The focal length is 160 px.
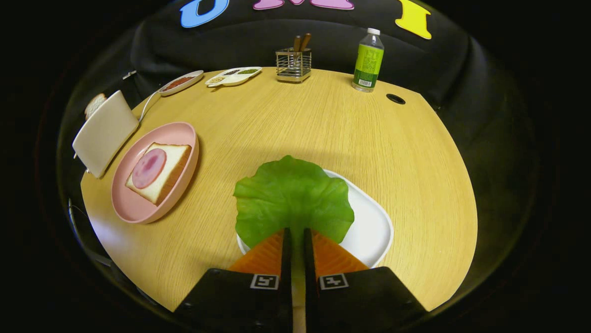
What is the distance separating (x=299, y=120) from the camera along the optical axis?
28.0 centimetres

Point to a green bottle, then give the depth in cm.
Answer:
(368,61), 27.8 cm

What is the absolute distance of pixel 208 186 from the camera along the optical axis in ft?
0.639

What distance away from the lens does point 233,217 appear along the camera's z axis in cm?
16.9

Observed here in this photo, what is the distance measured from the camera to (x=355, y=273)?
0.066 metres

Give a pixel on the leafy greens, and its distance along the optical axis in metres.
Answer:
(292, 199), 0.160 metres

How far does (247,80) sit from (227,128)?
0.274m

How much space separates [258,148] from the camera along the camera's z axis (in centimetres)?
23.7

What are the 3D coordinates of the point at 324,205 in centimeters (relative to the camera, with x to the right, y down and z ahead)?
(2.8, 4.4, 15.6)

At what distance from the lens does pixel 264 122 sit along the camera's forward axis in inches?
10.93

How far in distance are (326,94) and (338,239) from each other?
1.132ft

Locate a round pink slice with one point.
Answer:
(149, 167)

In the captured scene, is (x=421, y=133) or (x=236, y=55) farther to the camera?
(x=236, y=55)

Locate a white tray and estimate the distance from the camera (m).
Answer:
[370,226], 0.151 m

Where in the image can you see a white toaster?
(104,132)

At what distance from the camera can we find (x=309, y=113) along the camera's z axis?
29.3 centimetres

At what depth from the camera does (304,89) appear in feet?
1.206

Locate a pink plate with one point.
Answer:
(133,209)

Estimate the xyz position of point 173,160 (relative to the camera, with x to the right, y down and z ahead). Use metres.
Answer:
(-0.176, -0.010, 0.188)

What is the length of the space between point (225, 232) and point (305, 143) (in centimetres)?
17.6

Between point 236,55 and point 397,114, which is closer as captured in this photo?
point 397,114

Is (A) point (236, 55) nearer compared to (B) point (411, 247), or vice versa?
(B) point (411, 247)

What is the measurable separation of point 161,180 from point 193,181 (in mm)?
50
